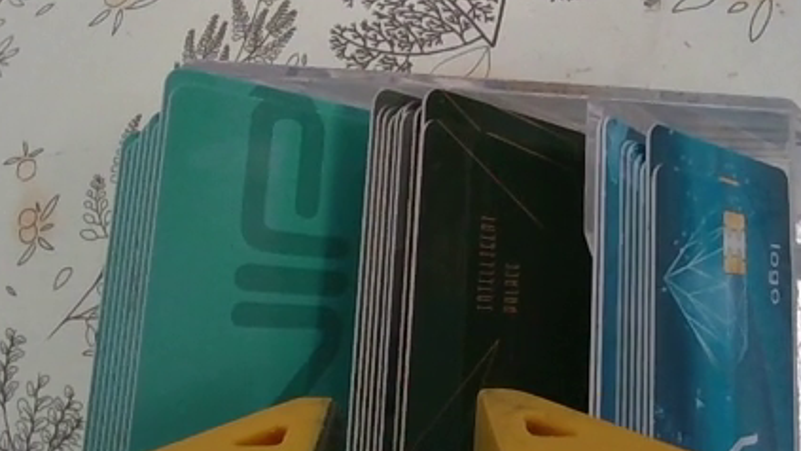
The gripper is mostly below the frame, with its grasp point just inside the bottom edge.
> Align with the thin dark credit card at (x=502, y=249): left or right?
right
> by how far is the thin dark credit card at (x=502, y=249) above or below the gripper axis in the wrist cam image
[centimetres]
up: 0.7
> how far do the fingers have to go forward to get to the thin dark credit card at (x=502, y=249)
[centimetres]
3.1
